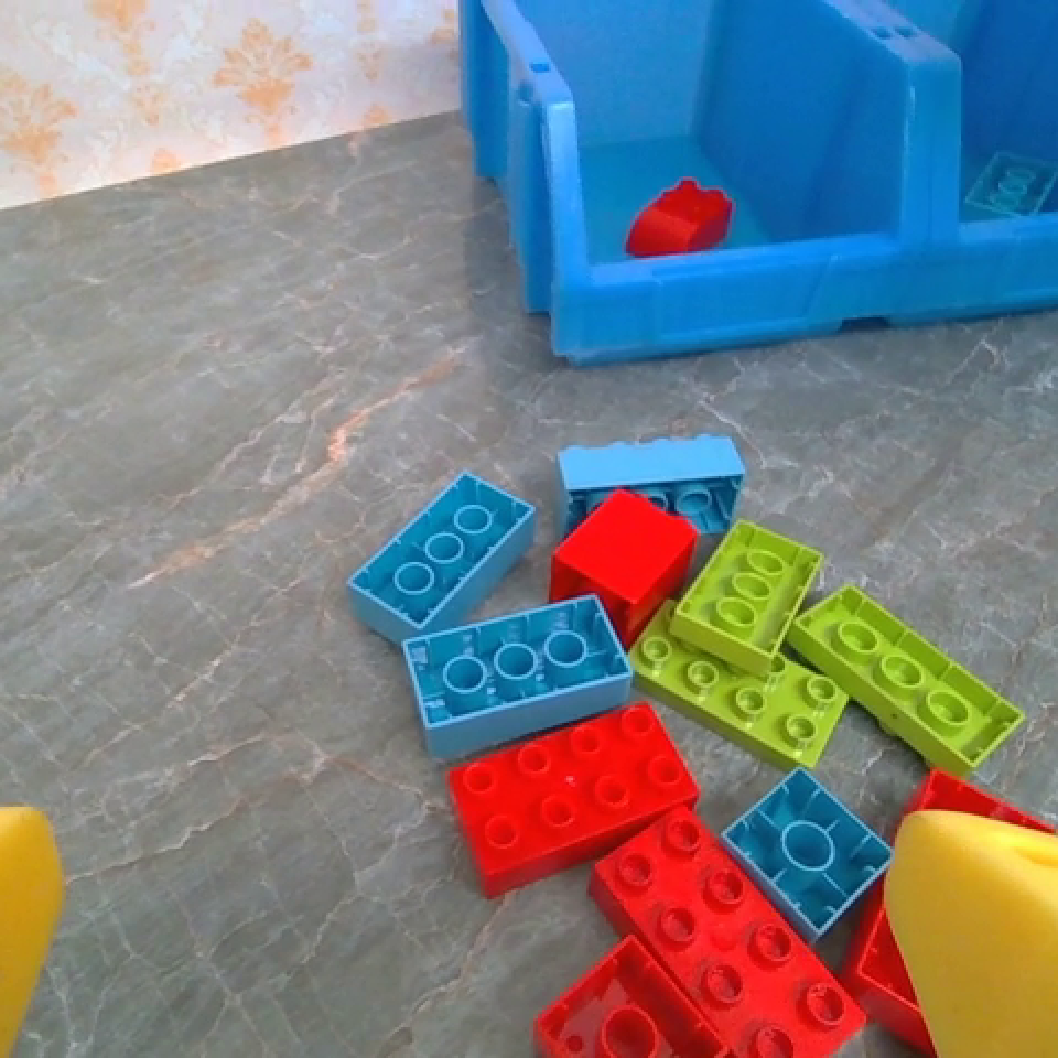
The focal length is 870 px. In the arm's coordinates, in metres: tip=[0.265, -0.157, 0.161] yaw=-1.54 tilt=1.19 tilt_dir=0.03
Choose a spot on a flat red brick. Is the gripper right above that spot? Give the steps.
Flat red brick: pixel (574, 794)
Going straight down, the gripper lands: below the image
Error right in the image ≈ 0.027 m
Error up in the image ≈ 0.070 m
Image right, in the arm's axes = (cos(yaw), sin(yaw)) = (cos(-1.54), sin(-1.54)) = (0.031, -1.000)
Image up, in the arm's axes = (-sin(yaw), cos(yaw)) = (1.000, 0.031)
Move = error right × image right + error up × image up = 0.027 × (0.031, -1.000) + 0.070 × (1.000, 0.031) = (0.071, -0.025) m
New position = tip + move = (0.265, -0.157) + (0.071, -0.025) = (0.336, -0.182) m
Length of the move = √(0.071² + (-0.025)²) = 0.075 m
Lined up (within 0.02 m)? 0.075 ≥ 0.02, so no
